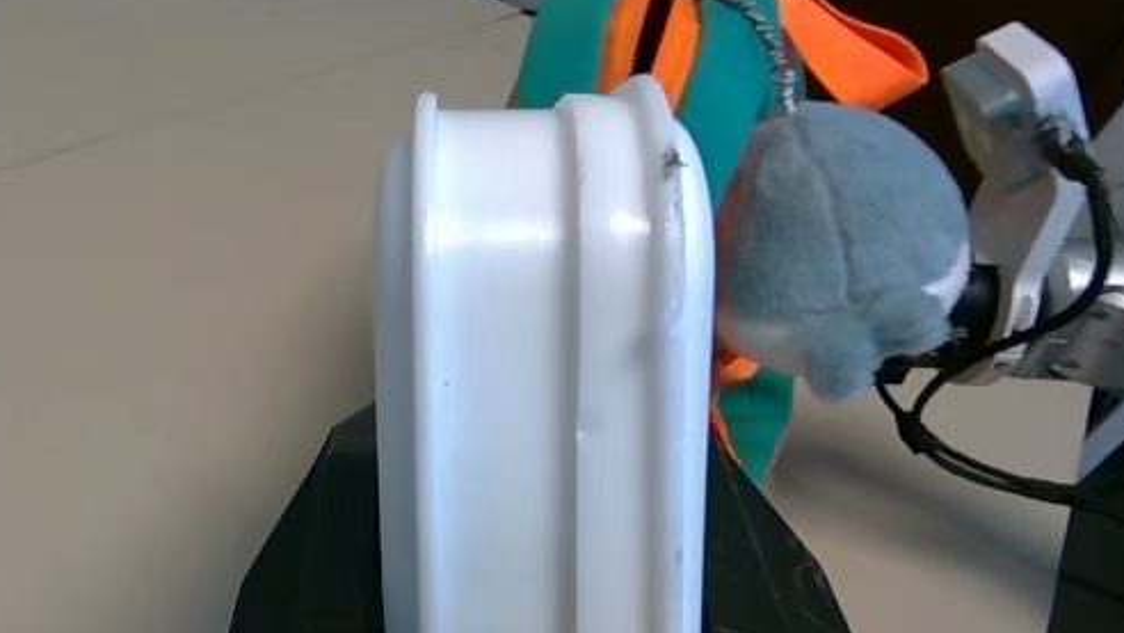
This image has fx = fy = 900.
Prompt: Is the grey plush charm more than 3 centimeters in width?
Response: yes

